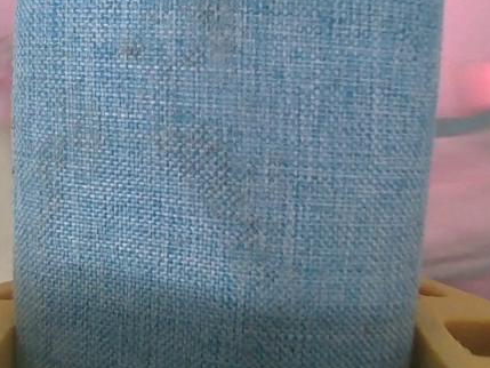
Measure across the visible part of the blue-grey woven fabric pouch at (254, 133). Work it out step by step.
True size: about 6.0 cm
Opposite edges: (13, 133), (432, 133)
Size in the image = 432 - 13 = 419 px
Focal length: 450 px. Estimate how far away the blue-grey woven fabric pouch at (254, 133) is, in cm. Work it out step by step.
Depth = focal length * true size / size in the image = 450 * 6.0 / 419 = 6.4 cm
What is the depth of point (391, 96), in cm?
6.0
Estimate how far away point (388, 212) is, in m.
0.061
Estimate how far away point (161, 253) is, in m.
0.060
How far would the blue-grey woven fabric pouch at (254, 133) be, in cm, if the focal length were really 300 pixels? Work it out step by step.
Depth = focal length * true size / size in the image = 300 * 6.0 / 419 = 4.3 cm
